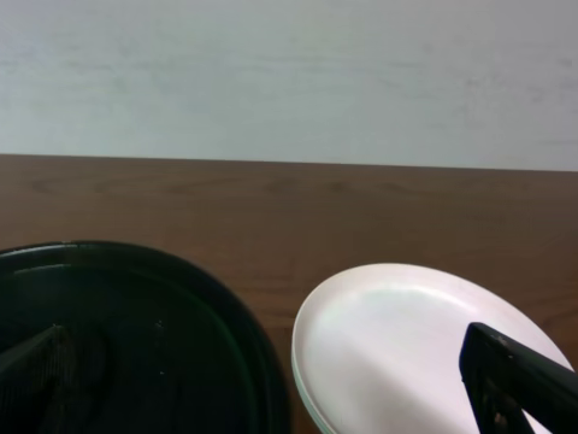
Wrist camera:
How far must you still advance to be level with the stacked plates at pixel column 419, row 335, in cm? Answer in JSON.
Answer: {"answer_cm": 17.3}
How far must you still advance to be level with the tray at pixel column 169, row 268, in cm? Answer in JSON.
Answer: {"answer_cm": 24.2}
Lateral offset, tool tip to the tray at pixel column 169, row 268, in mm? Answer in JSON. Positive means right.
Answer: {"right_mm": -87}
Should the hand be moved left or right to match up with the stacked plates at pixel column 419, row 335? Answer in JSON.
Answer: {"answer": "right"}
